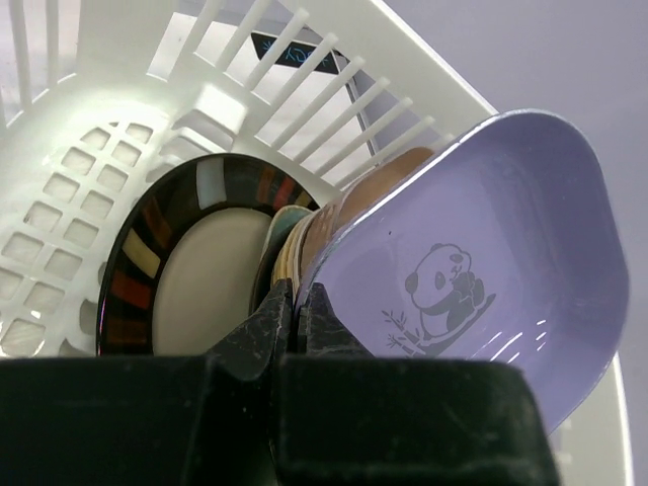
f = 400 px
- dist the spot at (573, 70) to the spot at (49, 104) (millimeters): 406
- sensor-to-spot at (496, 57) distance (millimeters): 390
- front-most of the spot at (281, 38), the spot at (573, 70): spot at (281, 38)
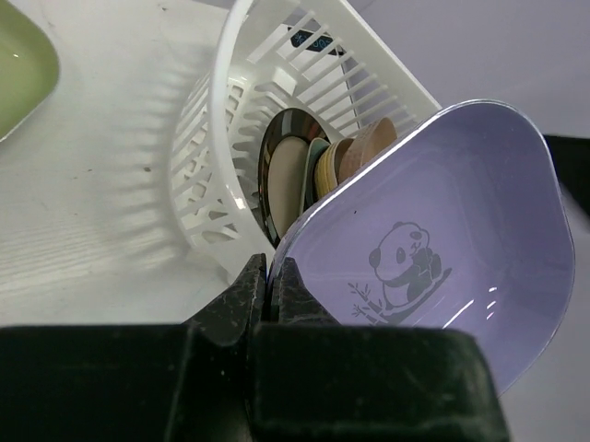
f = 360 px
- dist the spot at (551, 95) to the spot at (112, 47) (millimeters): 551
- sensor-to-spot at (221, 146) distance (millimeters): 251
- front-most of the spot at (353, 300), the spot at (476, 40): spot at (353, 300)
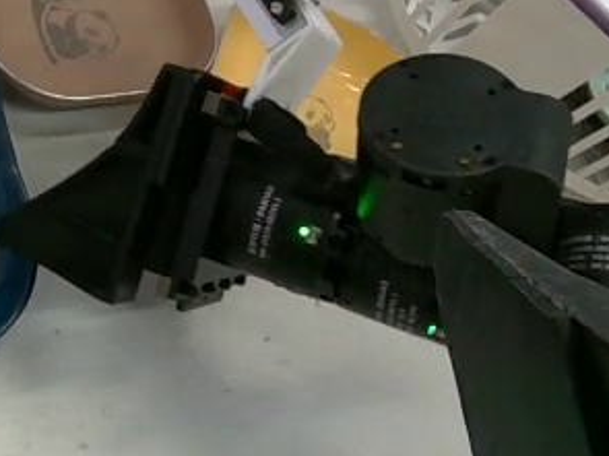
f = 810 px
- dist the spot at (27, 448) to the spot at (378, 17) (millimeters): 395
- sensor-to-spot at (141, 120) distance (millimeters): 322
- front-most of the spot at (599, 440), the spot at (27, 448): spot at (599, 440)
